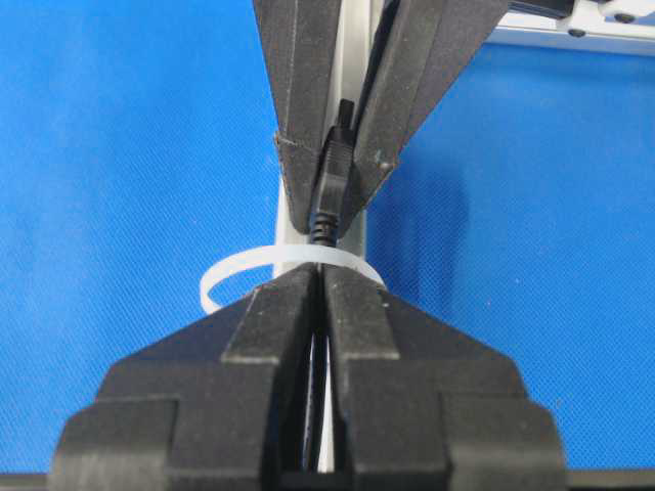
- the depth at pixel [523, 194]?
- The distance between the camera and pixel [523, 194] comes out to 26.1 centimeters.
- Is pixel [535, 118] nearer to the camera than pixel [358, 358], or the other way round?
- In this photo, of pixel [358, 358] and pixel [535, 118], the one closer to the camera is pixel [358, 358].
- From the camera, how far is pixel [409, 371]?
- Pixel [409, 371] is at a depth of 9.2 centimeters.
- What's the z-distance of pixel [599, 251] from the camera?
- Pixel [599, 251] is at a depth of 25.2 centimeters.
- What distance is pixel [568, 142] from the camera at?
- The z-distance from the camera to pixel [568, 142] is 27.3 centimeters.
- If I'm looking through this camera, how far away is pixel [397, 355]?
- The camera sees pixel [397, 355] at a depth of 9.8 centimeters.
